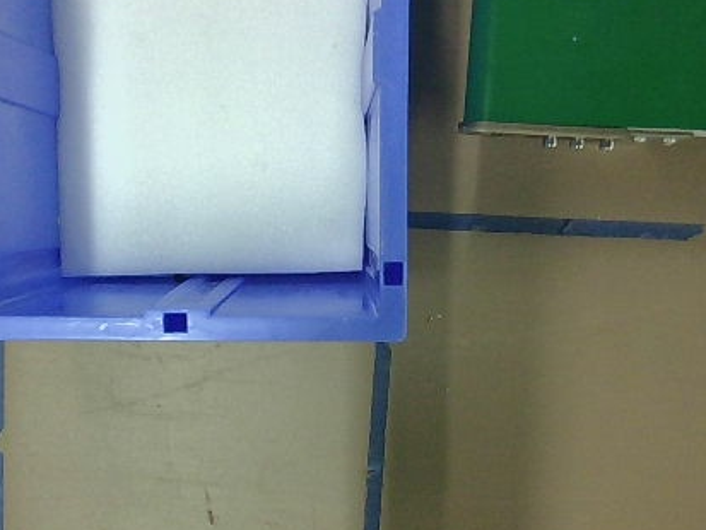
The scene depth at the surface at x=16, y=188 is 15.4 inches.
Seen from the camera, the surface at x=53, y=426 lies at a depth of 19.4 inches.
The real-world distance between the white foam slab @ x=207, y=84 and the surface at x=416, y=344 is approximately 7.8 inches.
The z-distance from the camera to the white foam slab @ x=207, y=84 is 17.3 inches.
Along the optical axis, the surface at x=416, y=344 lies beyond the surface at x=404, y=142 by 5.2 inches.
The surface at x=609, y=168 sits 18.8 inches from the camera.
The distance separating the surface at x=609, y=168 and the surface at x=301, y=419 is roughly 9.4 inches.
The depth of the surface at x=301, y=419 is 19.4 inches.
